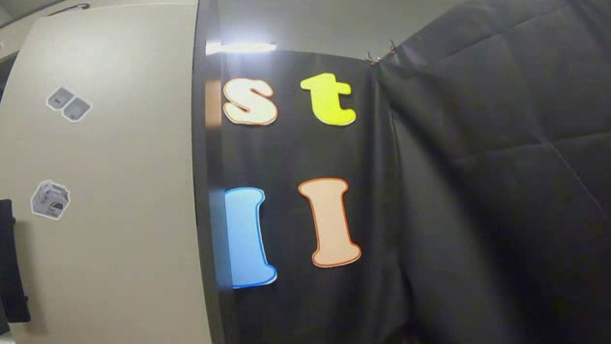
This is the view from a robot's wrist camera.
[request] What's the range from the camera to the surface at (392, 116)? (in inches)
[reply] About 44.8 in from the camera.
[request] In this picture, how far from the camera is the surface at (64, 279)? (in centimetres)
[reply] 23.0 cm or so.
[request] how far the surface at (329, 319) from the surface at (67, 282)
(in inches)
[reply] My estimate is 30.4 in.
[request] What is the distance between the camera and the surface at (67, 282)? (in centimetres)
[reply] It's roughly 23.1 cm from the lens.
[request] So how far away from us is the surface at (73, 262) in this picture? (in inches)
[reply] Depth: 9.5 in.
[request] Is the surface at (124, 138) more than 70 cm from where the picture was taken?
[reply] No.
